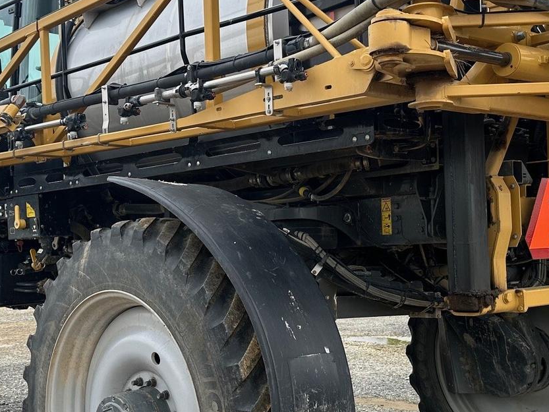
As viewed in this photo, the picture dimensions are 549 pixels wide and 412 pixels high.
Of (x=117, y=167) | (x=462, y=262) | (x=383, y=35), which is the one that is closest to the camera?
(x=383, y=35)

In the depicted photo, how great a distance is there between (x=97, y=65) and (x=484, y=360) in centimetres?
228

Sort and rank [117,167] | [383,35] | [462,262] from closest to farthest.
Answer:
1. [383,35]
2. [462,262]
3. [117,167]

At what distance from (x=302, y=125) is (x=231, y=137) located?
39 cm

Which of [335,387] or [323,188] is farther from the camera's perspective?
[323,188]

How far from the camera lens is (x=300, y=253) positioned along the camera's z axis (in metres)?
3.31

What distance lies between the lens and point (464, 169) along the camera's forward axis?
2.97 meters

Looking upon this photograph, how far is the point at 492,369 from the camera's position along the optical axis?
4005 millimetres

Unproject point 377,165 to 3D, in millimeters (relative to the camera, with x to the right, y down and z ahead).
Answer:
(404, -155, 3307)

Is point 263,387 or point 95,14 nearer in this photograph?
point 263,387

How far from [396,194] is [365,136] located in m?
0.49

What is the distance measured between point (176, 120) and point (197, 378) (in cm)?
104

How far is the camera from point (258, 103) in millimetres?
2984

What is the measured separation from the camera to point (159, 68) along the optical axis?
12.4ft

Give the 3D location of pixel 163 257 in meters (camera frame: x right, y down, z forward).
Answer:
(-0.39, 0.18, 2.96)

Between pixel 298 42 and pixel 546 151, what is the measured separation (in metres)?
1.27

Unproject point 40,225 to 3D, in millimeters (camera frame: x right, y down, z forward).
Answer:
(-1195, 100, 4322)

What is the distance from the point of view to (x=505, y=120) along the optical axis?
3.20 meters

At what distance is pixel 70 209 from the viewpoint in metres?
4.39

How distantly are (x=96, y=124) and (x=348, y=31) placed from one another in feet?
5.98

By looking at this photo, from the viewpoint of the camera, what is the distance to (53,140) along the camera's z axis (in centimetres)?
404

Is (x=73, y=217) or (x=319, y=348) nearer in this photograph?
(x=319, y=348)

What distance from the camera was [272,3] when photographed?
10.6 ft
